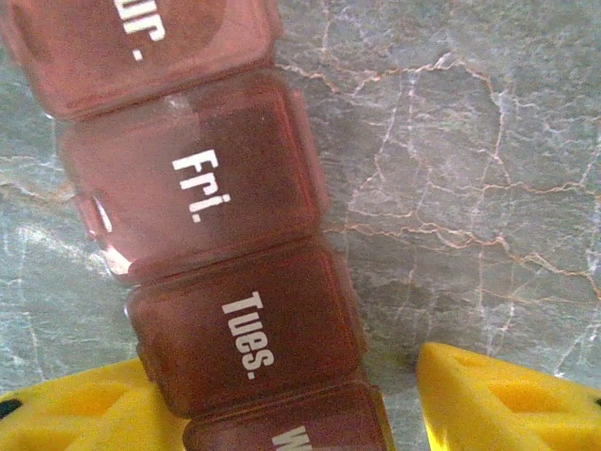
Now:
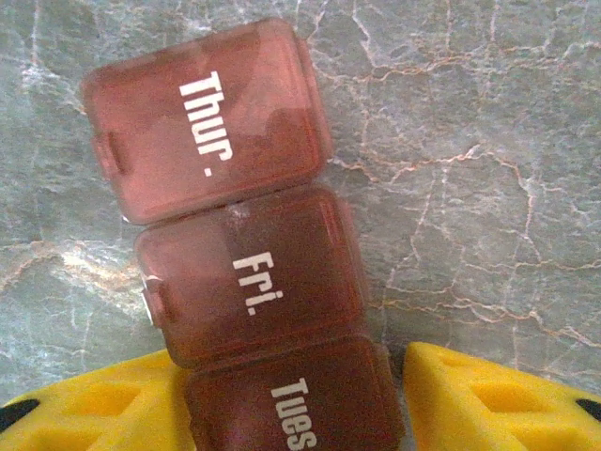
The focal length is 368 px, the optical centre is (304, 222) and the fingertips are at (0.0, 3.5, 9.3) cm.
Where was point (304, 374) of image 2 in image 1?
[258, 288]
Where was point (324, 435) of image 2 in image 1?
[281, 352]
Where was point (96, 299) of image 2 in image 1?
[32, 223]
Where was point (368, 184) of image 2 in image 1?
[329, 95]
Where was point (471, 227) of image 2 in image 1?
[440, 145]
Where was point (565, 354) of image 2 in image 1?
[530, 281]
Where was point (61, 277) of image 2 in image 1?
out of view
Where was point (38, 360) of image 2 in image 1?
out of view
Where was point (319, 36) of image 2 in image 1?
out of view
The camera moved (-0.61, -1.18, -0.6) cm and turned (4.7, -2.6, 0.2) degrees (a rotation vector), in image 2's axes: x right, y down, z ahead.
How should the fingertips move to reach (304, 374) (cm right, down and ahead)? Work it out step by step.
In image 1: (258, 288)
Lens distortion: small
Corrected for the turn = (258, 288) rotated by (-4.7, 2.6, -0.2) degrees = (274, 319)
Shift in y = 319 − 374 = -55 px
Pixels from centre = 319 − 222 = 97 px
Depth = (focal length × move down − pixels from centre × move ahead) / shift = (368 × (-1.18) − 97 × (-0.6)) / (-55) = (-434.24 − (-58.2)) / (-55) = -376.04 / (-55) = 6.8 cm
Right of the camera = (x − centre x) × depth / focal length = (304 − 304) × 6.8 / 368 = 0.0 cm
Down from the camera = (y − centre y) × depth / focal length = (374 − 222) × 6.8 / 368 = 2.8 cm
Offset = (right, down, depth) − fingertips = (0.0, 2.8, 6.8) − (0.0, 3.5, 9.3) = (0.0, -0.7, -2.5) cm
Would closing now pinch that exact spot? maybe
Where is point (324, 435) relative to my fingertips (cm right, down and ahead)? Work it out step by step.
In image 1: (281, 352)
Lens distortion: small
Corrected for the turn = (281, 352) rotated by (-4.7, 2.6, -0.2) degrees = (298, 387)
Shift in y = 387 − 435 = -48 px
Pixels from centre = 387 − 222 = 165 px
Depth = (focal length × move down − pixels from centre × move ahead) / shift = (368 × (-1.18) − 165 × (-0.6)) / (-48) = (-434.24 − (-99)) / (-48) = -335.24 / (-48) = 7.0 cm
Right of the camera = (x − centre x) × depth / focal length = (324 − 304) × 7.0 / 368 = 0.4 cm
Down from the camera = (y − centre y) × depth / focal length = (435 − 222) × 7.0 / 368 = 4.1 cm
Offset = (right, down, depth) − fingertips = (0.4, 4.1, 7.0) − (0.0, 3.5, 9.3) = (0.4, 0.6, -2.3) cm
Would closing now pinch that exact spot? yes
